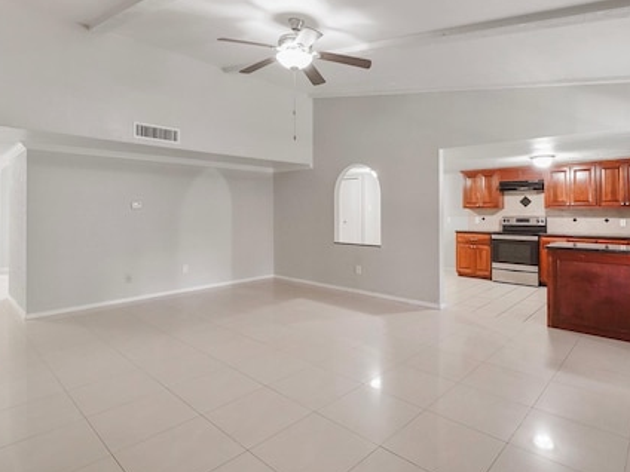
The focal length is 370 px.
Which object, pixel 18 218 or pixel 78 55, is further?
pixel 18 218

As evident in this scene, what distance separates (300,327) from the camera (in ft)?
14.3

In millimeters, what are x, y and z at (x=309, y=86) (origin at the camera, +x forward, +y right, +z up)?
(5362, -55, 2286)

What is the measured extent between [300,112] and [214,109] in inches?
63.4

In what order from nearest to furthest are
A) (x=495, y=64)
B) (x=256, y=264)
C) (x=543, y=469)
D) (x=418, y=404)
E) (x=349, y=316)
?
(x=543, y=469), (x=418, y=404), (x=495, y=64), (x=349, y=316), (x=256, y=264)

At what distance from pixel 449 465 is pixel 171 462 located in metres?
1.48

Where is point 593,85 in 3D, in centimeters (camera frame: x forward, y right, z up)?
(366, 304, 165)

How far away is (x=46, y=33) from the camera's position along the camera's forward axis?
3530 millimetres

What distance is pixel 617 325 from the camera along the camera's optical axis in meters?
3.78

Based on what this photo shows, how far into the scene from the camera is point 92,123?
155 inches

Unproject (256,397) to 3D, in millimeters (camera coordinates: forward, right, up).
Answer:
(2797, -407, -1143)

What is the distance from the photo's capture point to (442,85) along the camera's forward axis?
4.49 metres

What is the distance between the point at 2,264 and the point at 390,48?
889 cm

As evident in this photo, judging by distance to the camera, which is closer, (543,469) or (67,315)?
(543,469)

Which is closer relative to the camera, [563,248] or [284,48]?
[284,48]

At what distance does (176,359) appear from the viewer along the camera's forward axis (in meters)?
3.51

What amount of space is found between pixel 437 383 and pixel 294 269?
166 inches

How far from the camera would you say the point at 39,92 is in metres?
3.57

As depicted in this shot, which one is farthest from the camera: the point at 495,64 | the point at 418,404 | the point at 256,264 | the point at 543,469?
the point at 256,264

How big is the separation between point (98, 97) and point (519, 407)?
15.6 feet

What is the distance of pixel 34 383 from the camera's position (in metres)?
3.12

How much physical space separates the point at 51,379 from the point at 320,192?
4251mm

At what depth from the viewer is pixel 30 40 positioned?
345cm
